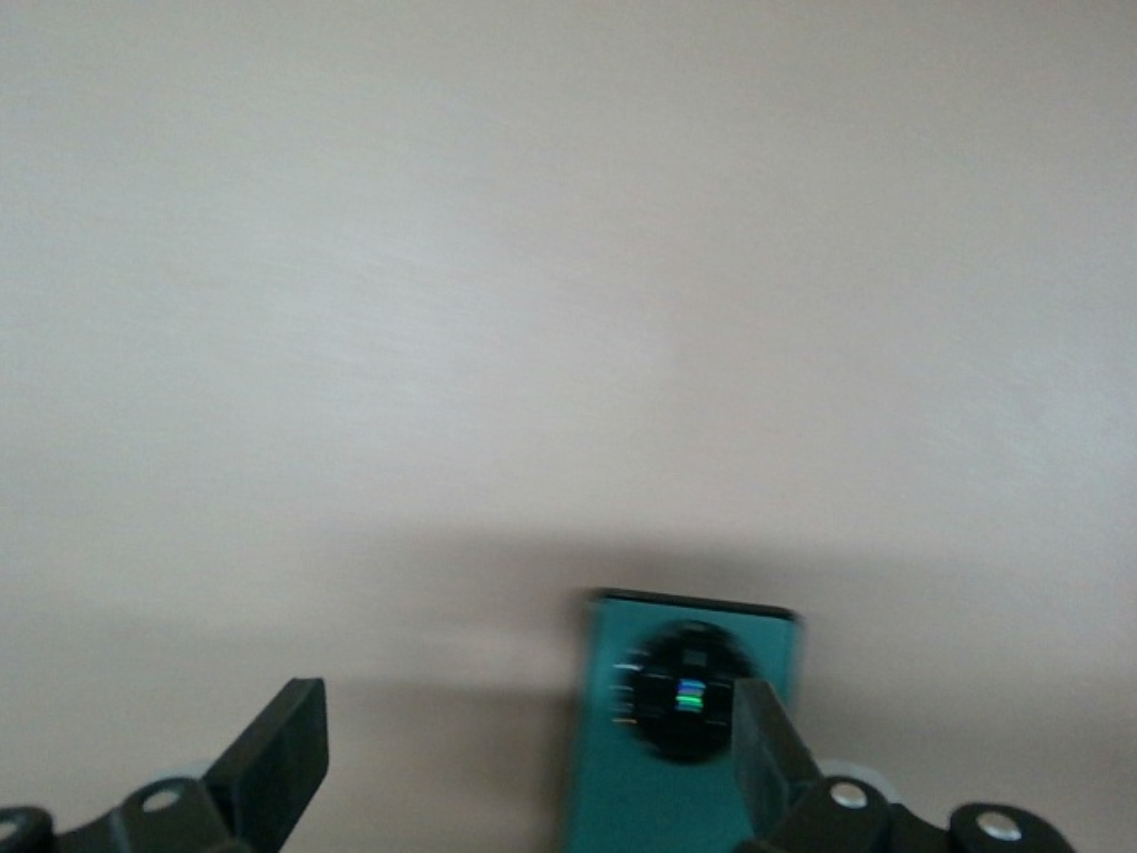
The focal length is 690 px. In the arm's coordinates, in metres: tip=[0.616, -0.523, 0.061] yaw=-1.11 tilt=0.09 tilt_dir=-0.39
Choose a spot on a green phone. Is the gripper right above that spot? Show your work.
Green phone: at (684, 765)
Going straight down, the gripper lands at: (530, 611)
Offset right in the picture ≈ 0.045 m
Offset up in the picture ≈ -0.036 m
Picture right, in the arm's axes = (cos(yaw), sin(yaw)) = (cos(-1.11), sin(-1.11)) = (0.445, -0.896)
Picture up, in the arm's axes = (-sin(yaw), cos(yaw)) = (0.896, 0.445)
Move = offset right · picture right + offset up · picture up = 0.045 · (0.445, -0.896) + (-0.036) · (0.896, 0.445) = (-0.012, -0.056) m
New position = tip + move = (0.616, -0.523) + (-0.012, -0.056) = (0.604, -0.579) m
Distance to move = √((-0.012)² + (-0.056)²) = 0.057 m
Lined up (within 0.02 m)? 0.057 ≥ 0.02, so no
